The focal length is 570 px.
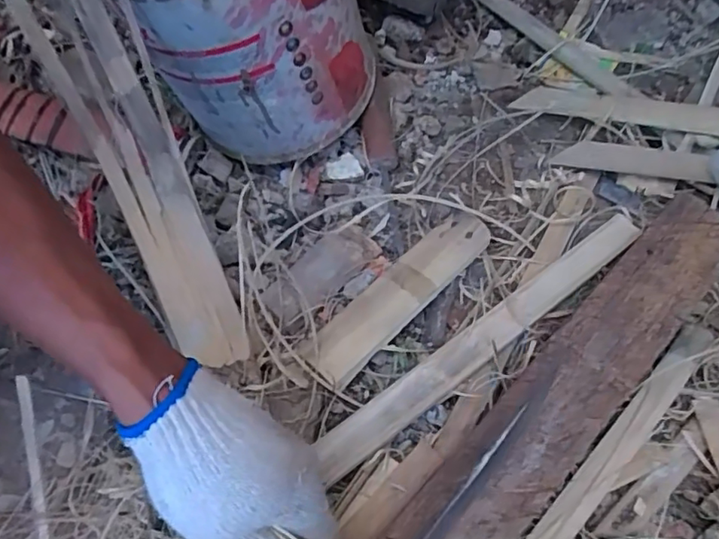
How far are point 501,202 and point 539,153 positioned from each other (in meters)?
0.07

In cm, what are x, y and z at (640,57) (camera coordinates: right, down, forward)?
(28.5, -21.4, 57.1)

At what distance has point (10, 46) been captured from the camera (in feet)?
1.91

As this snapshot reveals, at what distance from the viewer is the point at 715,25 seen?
2.020ft

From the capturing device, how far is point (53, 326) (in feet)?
0.95

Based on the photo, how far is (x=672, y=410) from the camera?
39.4 centimetres

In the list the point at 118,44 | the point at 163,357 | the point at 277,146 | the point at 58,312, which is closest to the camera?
the point at 58,312

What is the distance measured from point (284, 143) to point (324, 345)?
184 mm

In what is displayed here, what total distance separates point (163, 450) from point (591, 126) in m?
0.44

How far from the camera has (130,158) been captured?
415 millimetres

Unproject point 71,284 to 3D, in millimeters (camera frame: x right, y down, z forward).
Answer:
(-142, 8, 292)

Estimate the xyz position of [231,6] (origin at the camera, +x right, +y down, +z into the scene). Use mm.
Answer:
(-82, -170, 386)

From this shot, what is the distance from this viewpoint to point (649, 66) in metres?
0.57

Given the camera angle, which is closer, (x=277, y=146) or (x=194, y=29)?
(x=194, y=29)

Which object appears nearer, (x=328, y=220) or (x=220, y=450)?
(x=220, y=450)

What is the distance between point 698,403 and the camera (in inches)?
15.54

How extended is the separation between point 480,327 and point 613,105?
0.26 m

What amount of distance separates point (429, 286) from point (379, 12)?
335 mm

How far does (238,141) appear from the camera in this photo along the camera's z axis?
512 mm

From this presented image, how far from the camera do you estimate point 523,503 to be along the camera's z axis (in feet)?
1.13

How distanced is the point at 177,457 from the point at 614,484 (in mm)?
287

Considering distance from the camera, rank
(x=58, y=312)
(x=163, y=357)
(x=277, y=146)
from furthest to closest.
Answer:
1. (x=277, y=146)
2. (x=163, y=357)
3. (x=58, y=312)

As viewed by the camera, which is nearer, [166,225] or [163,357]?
[163,357]
